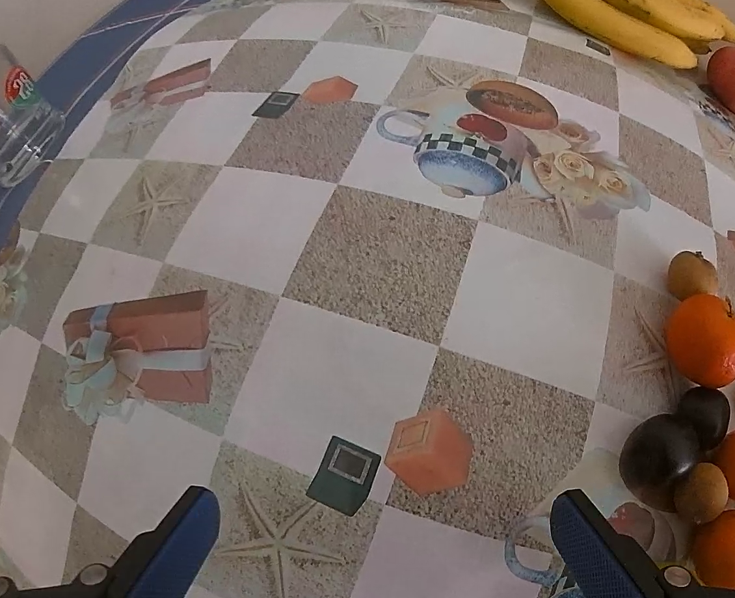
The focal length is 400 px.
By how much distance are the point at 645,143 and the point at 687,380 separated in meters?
0.14

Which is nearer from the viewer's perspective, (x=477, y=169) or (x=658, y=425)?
(x=658, y=425)

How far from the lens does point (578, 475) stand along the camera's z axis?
4.89 inches

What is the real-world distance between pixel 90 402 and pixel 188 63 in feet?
0.83

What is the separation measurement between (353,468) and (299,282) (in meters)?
0.08

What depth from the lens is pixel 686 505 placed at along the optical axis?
0.10m

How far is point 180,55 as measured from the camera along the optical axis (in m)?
0.26

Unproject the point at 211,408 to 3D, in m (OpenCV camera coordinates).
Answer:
(-0.063, 0.042, 0.146)

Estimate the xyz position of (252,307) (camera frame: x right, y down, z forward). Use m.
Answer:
(-0.048, 0.003, 0.162)

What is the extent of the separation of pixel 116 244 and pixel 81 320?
0.04 metres

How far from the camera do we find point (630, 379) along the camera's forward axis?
137mm

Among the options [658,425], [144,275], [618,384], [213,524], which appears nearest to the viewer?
[213,524]

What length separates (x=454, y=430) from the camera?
0.446 feet

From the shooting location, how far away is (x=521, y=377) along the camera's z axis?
0.464 ft

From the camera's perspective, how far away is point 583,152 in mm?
185

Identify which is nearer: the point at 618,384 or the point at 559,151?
the point at 618,384

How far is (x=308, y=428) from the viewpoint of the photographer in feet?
0.46
